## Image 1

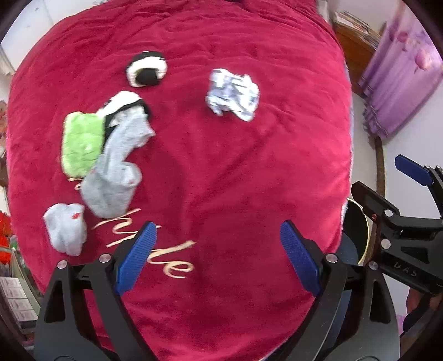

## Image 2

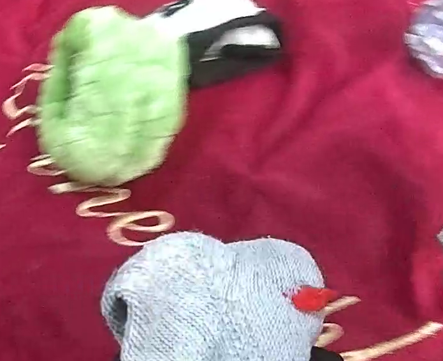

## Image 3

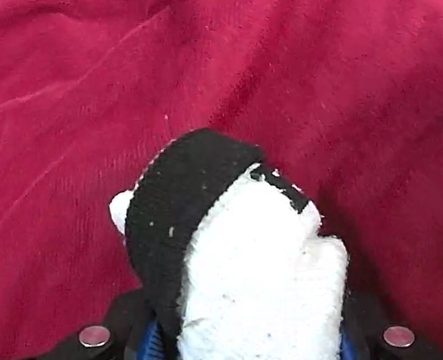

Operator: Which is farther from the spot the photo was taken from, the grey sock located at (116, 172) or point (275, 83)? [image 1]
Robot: Point (275, 83)
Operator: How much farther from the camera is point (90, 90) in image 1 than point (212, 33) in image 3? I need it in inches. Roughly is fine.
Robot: 5 inches
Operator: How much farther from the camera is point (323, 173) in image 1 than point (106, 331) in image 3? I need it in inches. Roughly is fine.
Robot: 5 inches
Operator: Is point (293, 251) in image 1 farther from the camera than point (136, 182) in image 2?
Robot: No
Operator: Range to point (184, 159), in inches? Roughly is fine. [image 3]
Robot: Approx. 3 inches
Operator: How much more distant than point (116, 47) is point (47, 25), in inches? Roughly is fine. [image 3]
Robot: Approx. 1 inch
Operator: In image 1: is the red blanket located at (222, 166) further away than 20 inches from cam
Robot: No
